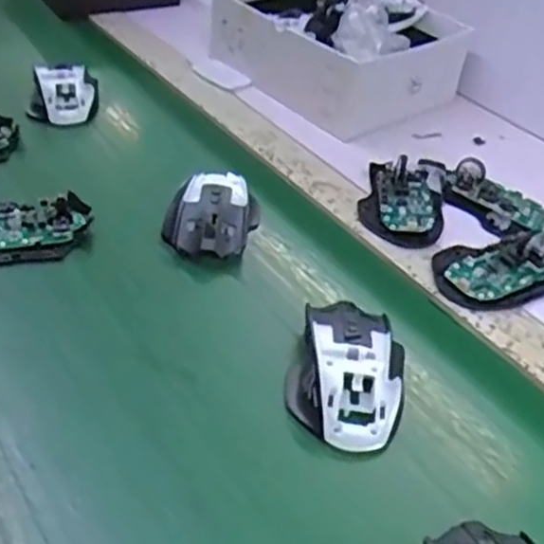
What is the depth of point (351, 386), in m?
0.453
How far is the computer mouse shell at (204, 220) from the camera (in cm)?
59.2
